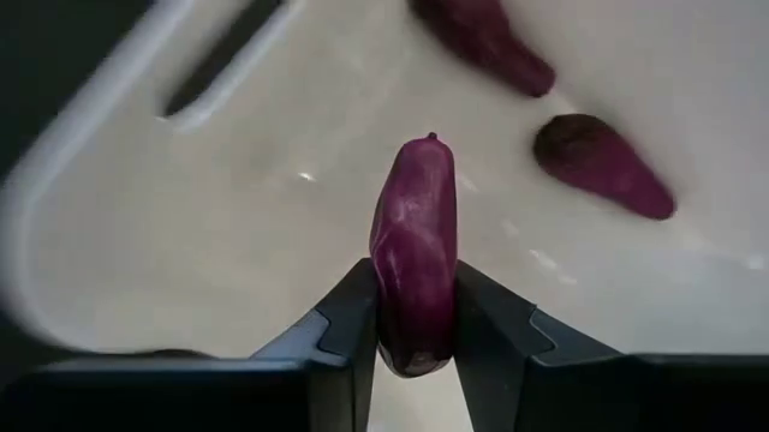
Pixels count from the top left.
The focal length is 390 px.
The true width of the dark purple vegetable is 2.0 centimetres.
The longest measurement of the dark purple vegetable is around 6.0 centimetres.
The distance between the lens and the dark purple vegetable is 8.6 centimetres.
